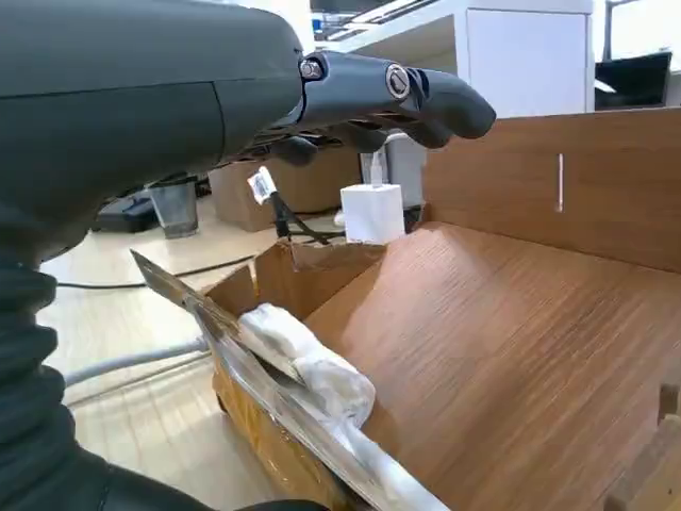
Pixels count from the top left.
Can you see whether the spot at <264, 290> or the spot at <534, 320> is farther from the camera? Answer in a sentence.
Given the spot at <264, 290> and the spot at <534, 320>, the farther one from the lens is the spot at <264, 290>.
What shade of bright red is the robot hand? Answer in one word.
Black
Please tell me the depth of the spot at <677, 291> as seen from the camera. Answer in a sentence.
The spot at <677, 291> is at a depth of 158 millimeters.
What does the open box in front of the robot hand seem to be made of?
It seems to be made of cardboard, with a wood-grain look on the inside.
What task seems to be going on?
A robot hand is reaching over an open box, perhaps to pick something up or put something in it.
